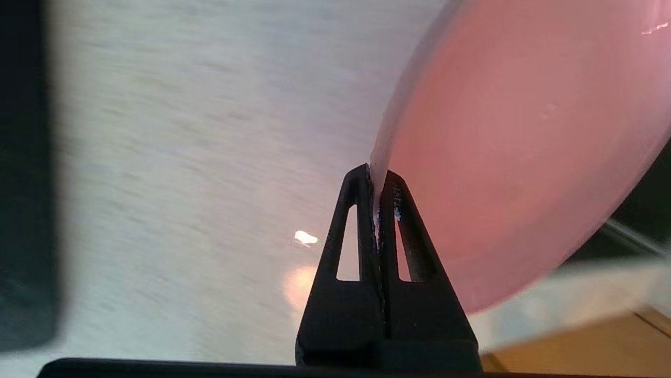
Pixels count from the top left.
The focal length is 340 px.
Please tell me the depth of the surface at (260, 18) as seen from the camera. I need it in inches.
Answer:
Roughly 5.5 inches.
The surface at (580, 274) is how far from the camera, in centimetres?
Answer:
The surface at (580, 274) sits about 42.3 centimetres away.
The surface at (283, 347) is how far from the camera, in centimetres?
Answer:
24.0 centimetres or so.
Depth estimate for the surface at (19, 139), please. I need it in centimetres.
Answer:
The camera is 12.3 centimetres from the surface at (19, 139).
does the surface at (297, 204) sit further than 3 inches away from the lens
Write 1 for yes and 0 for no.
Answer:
1
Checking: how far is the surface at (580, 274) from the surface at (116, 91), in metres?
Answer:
About 0.504 metres apart.
